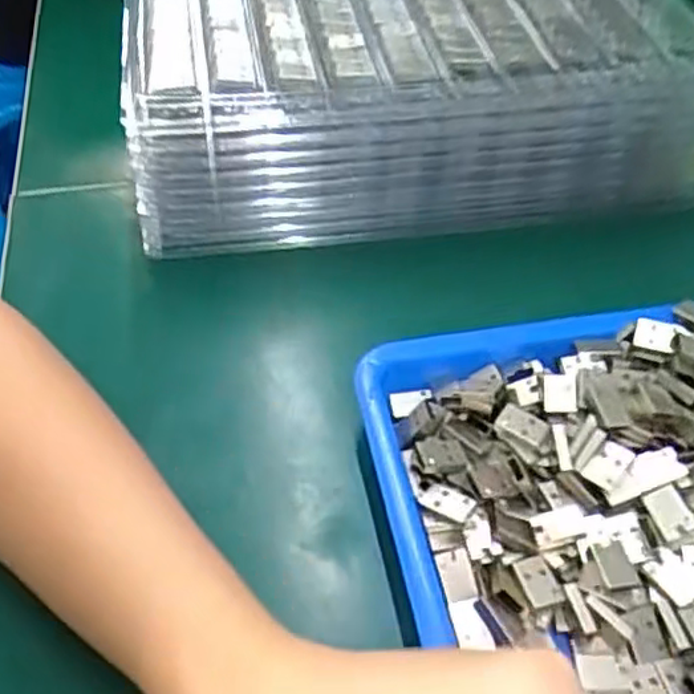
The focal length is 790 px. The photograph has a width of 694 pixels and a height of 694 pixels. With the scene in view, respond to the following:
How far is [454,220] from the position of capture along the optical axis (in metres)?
0.418

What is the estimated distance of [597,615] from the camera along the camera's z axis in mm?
262

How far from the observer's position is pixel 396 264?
1.400 ft

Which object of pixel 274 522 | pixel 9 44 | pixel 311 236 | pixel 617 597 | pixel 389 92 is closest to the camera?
pixel 617 597

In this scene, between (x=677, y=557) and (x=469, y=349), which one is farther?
(x=469, y=349)

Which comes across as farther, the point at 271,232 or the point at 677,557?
the point at 271,232

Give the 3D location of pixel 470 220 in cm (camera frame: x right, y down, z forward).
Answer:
(6.5, -6.6, 42.0)

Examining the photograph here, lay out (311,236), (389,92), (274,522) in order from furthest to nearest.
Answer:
(311,236) → (389,92) → (274,522)

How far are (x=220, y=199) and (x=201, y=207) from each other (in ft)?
0.039

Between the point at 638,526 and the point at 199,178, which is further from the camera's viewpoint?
the point at 199,178

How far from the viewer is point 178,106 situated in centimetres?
35.5

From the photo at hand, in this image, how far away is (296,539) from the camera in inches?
11.78

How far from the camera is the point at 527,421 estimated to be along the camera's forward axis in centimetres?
30.0

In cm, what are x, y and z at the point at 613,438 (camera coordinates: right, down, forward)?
(9.9, 3.4, 29.3)

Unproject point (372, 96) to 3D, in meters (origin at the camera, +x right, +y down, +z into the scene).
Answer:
(0.011, -0.114, 0.365)

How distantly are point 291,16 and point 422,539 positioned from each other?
0.275 metres

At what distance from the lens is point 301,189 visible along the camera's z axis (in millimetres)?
390

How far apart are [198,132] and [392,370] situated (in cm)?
13.9

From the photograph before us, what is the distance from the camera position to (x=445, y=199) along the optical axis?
1.345 ft

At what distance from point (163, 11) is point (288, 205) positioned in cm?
17.3

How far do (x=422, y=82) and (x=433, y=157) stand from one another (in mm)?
35

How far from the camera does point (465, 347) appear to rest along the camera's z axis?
1.094 feet

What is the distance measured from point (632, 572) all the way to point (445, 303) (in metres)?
0.199
